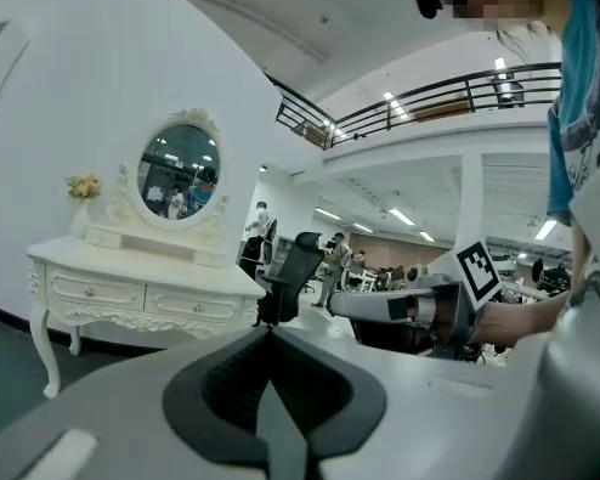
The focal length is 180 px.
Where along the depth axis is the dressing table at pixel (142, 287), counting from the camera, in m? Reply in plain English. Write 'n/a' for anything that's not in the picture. 0.49 metres.
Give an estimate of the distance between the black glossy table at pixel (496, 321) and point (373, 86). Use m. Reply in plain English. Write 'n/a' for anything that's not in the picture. n/a
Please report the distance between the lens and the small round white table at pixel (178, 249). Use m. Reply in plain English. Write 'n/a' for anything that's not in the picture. n/a
